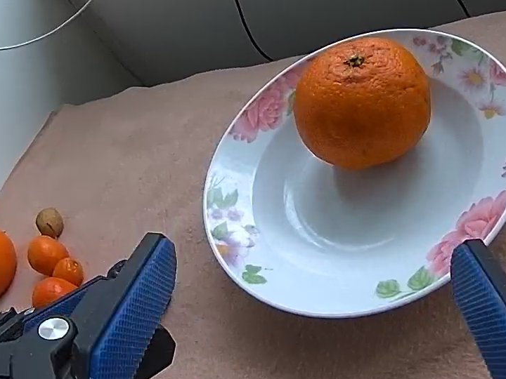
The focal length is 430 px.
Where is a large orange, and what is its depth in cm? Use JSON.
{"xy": [363, 102], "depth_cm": 20.5}
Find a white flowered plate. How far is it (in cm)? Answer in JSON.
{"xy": [316, 238], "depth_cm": 22.4}
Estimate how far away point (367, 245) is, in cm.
20.9
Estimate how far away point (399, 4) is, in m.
0.440
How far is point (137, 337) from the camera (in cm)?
8.1
